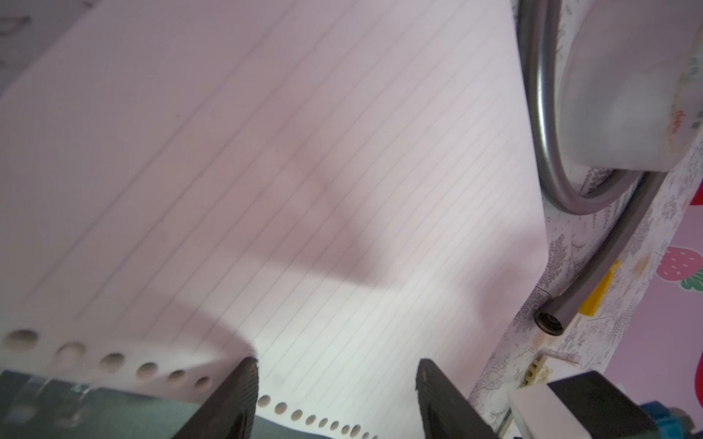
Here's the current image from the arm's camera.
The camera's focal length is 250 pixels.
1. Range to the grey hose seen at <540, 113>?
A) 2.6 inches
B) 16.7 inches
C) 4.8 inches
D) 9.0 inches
C
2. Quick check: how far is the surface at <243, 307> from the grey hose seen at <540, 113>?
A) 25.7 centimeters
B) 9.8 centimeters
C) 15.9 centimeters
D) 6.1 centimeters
C
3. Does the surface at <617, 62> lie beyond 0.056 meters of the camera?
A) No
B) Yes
B
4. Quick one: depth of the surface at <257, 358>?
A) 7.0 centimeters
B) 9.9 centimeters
B
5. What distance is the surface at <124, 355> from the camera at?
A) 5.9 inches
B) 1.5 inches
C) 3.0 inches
C
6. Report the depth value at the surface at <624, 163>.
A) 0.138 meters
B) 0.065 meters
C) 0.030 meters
A
